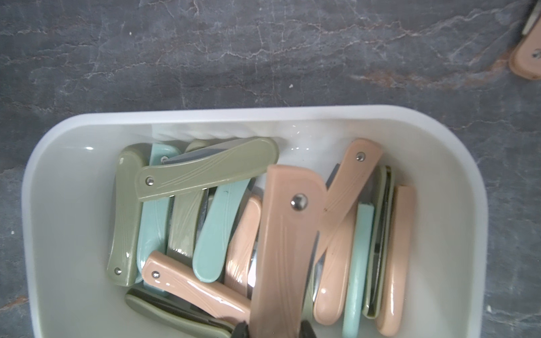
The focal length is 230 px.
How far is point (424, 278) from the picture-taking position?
137 mm

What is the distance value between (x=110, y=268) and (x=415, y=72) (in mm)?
266

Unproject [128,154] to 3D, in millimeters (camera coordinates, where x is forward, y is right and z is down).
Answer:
(168, -105, -10)

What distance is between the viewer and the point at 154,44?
0.187 metres

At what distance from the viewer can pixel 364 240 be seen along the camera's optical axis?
147mm

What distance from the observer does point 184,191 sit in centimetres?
15.5

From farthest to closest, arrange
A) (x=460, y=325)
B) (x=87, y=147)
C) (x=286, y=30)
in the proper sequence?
(x=286, y=30)
(x=87, y=147)
(x=460, y=325)

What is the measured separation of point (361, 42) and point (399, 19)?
0.029 m

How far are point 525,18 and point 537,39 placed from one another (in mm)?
17

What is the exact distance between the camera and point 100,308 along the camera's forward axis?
0.166 m

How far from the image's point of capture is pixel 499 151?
157 millimetres

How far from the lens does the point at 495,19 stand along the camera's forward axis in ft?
0.505

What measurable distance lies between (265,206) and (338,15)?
15.5cm

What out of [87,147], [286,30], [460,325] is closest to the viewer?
[460,325]

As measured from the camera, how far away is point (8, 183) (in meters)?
0.212

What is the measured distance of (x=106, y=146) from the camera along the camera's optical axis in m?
0.160

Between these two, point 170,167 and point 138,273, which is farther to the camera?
point 138,273

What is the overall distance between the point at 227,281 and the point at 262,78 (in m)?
0.148

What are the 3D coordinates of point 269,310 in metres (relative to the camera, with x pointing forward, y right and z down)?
(0.081, 0.000, 0.049)

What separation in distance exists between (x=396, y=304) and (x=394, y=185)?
0.073m

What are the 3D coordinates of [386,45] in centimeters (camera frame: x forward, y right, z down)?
(16.4, 8.3, -8.2)
